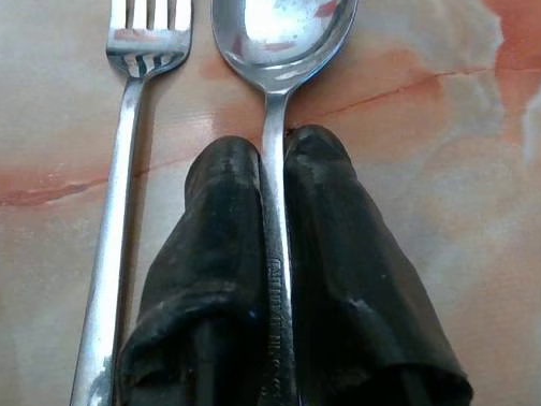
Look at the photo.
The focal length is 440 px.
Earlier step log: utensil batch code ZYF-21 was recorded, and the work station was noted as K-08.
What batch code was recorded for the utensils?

ZYF-21

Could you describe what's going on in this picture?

A metal fork and a metal spoon lie side by side on a glossy, marble-patterned surface in cream and orange-red tones. Two black gripper fingers reach in from the bottom of the view, one on either side of the spoon's handle.

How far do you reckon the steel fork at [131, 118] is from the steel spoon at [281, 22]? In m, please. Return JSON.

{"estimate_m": 0.05}

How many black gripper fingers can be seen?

Two fingers

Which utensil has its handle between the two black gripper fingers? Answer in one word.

Spoon

